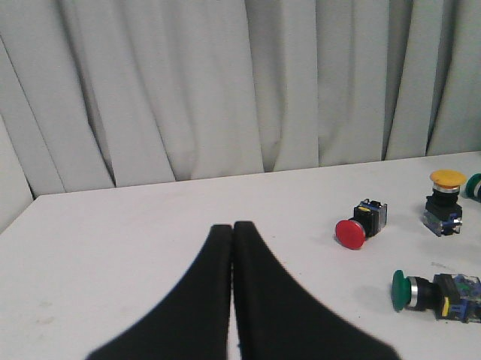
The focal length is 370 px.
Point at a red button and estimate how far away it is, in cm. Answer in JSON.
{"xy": [349, 232], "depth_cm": 47.7}
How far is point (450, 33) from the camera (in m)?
0.633
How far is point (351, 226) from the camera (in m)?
0.473
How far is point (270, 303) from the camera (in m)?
0.074
